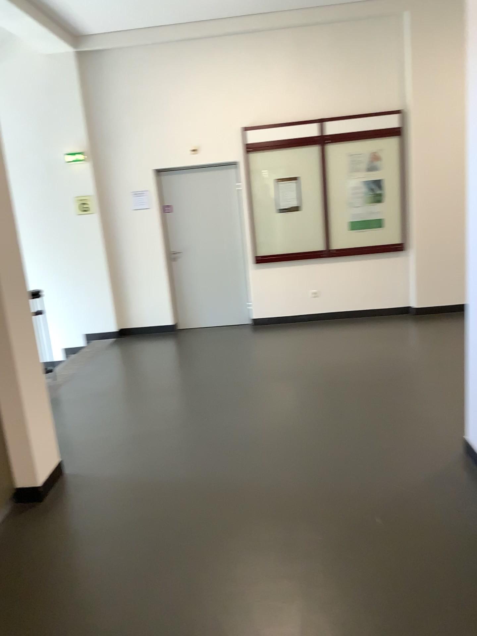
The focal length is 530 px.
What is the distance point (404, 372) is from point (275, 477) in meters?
1.95

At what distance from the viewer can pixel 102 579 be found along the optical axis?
234 centimetres

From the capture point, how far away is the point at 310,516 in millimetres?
2645

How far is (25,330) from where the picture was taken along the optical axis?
290cm

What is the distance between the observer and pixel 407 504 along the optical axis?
8.77ft

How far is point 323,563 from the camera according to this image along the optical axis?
230cm

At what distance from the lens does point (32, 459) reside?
301 cm

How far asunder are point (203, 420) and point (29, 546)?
1577 mm

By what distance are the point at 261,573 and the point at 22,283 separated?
1.90 m

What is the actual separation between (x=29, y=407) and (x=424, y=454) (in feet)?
7.58

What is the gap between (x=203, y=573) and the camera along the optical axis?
7.57 feet

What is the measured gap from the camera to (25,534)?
2719mm

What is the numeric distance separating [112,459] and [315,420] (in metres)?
1.42

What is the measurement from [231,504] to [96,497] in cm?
79

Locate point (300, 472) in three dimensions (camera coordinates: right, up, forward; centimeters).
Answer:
(37, -94, 308)

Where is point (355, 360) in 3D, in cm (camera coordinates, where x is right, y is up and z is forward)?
(111, -46, 497)

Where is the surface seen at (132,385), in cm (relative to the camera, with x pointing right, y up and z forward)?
(-96, -67, 480)

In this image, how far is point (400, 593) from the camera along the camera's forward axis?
210 cm
